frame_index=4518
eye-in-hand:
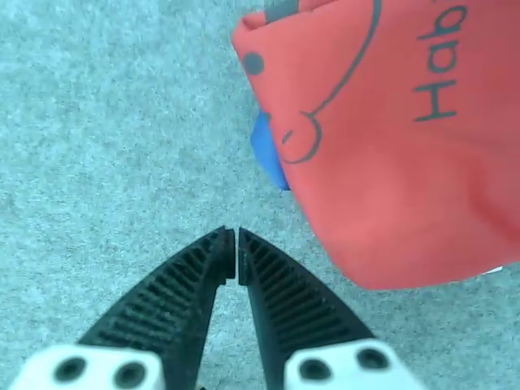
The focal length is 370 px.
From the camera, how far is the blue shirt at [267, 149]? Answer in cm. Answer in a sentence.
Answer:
It's 18.3 centimetres away.
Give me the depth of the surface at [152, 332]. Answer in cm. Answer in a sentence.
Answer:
I'd say 8.4 centimetres.
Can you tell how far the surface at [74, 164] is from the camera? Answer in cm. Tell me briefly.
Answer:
Close to 20.9 centimetres.
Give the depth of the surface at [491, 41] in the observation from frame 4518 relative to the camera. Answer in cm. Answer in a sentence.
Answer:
It's 15.1 centimetres away.
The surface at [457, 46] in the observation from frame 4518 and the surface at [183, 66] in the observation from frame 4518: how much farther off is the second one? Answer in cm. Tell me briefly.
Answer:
By about 3.8 centimetres.
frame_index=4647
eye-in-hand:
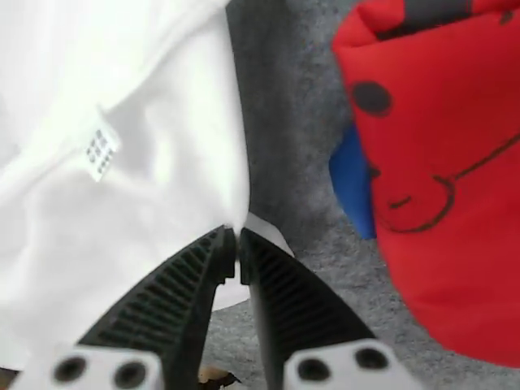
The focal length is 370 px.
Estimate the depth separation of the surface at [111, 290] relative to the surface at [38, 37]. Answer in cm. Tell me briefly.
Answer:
Approximately 7.1 centimetres.
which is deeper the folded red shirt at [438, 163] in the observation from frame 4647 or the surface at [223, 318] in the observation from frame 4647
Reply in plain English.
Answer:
The surface at [223, 318] in the observation from frame 4647, I'd say.
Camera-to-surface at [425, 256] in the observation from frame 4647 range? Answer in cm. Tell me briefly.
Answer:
Somewhere near 12.1 centimetres.
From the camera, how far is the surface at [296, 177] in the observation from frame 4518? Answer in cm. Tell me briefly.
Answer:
Approximately 17.3 centimetres.
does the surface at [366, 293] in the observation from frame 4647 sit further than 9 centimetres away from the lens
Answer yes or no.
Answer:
Yes.
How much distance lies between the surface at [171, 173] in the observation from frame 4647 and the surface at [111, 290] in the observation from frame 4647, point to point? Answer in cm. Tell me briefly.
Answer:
roughly 8.6 centimetres
